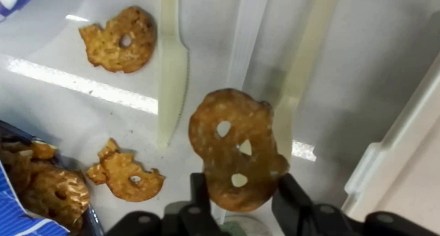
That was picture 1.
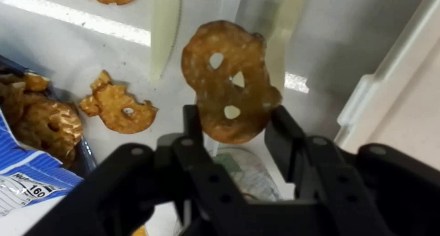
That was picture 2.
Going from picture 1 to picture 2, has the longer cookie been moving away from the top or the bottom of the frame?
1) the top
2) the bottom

2) the bottom

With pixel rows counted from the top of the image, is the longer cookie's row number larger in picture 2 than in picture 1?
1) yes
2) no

2) no

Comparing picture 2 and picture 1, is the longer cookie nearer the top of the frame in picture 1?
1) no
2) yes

1) no

